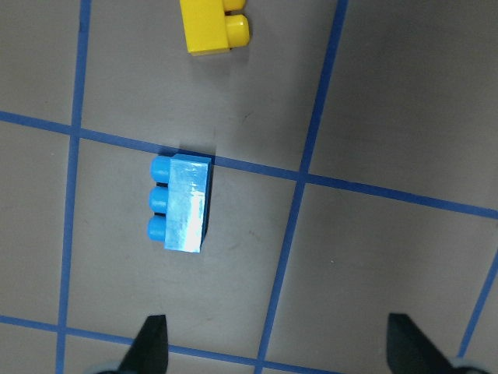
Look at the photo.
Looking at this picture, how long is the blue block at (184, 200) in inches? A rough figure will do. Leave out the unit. 4
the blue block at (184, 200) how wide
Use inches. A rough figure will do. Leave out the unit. 2
